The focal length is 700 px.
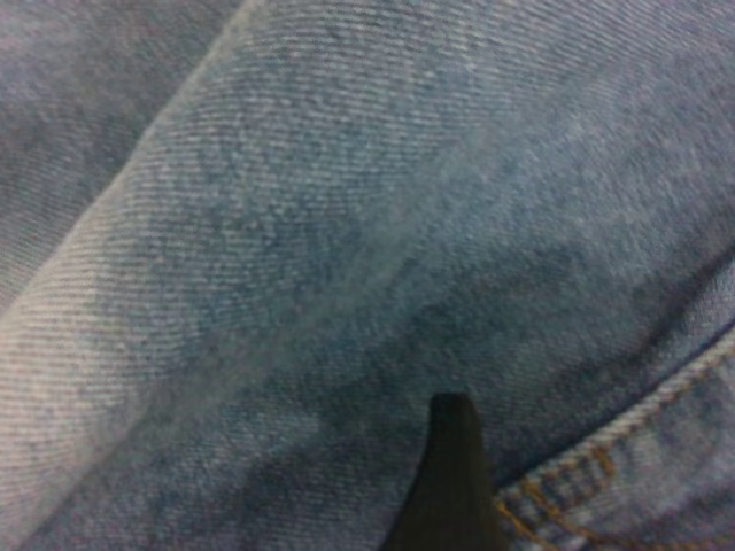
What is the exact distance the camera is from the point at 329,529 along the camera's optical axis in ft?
0.43

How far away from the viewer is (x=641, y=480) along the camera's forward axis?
0.13 meters

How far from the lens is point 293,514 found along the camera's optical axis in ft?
0.43

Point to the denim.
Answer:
(343, 229)

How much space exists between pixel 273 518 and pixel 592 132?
91 mm

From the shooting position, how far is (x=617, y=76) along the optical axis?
0.408 feet

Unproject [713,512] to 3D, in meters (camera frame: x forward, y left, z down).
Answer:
(0.132, -0.063, 0.043)

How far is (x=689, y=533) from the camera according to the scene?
0.13 metres

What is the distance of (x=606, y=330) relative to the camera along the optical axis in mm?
136

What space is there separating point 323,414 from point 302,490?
0.01 meters

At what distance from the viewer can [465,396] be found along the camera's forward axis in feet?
0.42

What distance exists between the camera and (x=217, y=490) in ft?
0.42

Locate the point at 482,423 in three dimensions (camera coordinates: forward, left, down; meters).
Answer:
(0.133, -0.020, 0.027)

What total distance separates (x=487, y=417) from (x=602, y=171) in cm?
5.0

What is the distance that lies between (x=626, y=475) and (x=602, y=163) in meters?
0.06
